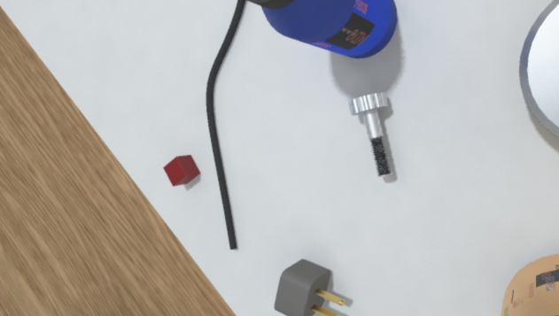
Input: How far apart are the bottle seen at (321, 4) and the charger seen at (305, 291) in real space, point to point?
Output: 0.181 m
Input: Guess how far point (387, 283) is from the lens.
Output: 0.301 m
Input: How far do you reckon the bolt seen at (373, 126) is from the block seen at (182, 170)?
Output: 0.162 m
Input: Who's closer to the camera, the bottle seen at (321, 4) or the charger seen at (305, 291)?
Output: the bottle
